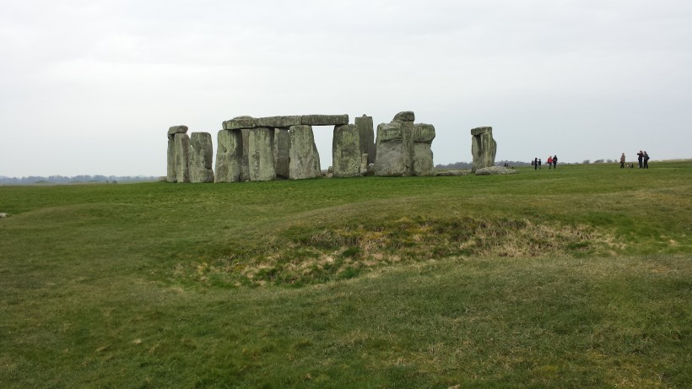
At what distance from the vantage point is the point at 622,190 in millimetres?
26984

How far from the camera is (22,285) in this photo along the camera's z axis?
15.6 m

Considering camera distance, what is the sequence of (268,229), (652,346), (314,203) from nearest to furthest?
(652,346) < (268,229) < (314,203)

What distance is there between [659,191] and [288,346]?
20075 mm

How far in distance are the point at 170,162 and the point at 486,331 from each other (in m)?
37.9

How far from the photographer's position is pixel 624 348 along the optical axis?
9211mm

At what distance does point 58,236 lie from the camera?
21.6m

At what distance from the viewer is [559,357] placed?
9.23 m

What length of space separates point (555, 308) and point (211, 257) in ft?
38.2

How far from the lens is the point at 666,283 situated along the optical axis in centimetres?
1162

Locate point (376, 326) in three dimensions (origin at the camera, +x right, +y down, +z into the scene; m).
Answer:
(0.61, 2.62, 11.59)

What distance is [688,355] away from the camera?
8672mm

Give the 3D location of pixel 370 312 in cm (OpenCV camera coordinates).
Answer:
(51, 253, 1244)

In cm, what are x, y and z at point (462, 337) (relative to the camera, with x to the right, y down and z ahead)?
(212, 259, 1054)

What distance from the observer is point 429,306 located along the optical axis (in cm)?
1234

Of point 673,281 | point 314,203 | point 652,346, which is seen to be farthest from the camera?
point 314,203

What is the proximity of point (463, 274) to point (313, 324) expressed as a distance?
4.45 meters

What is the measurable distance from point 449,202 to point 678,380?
49.4 ft

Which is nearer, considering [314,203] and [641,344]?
[641,344]

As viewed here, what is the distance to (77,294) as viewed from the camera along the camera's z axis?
49.8 feet

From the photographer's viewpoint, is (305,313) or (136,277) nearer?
(305,313)

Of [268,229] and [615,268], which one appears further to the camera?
[268,229]

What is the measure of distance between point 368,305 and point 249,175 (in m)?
28.8
